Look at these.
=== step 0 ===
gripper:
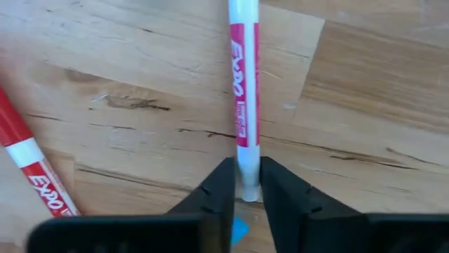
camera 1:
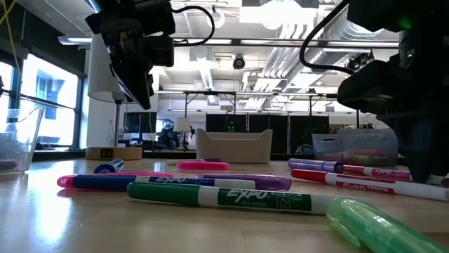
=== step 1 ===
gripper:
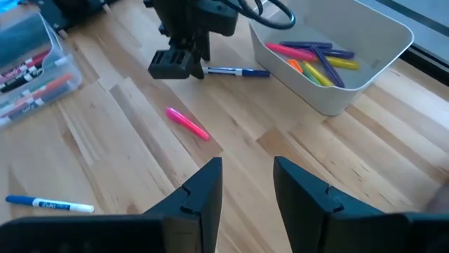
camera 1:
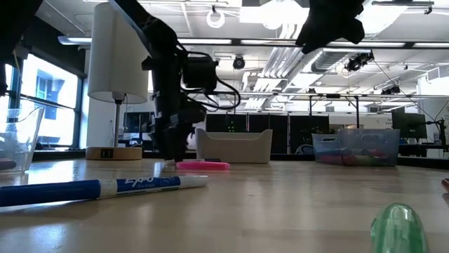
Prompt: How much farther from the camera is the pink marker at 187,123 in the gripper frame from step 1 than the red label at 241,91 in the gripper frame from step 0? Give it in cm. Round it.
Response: 27 centimetres

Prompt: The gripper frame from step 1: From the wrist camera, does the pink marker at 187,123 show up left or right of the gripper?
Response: Left

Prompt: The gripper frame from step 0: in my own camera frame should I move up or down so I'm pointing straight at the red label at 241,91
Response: Up

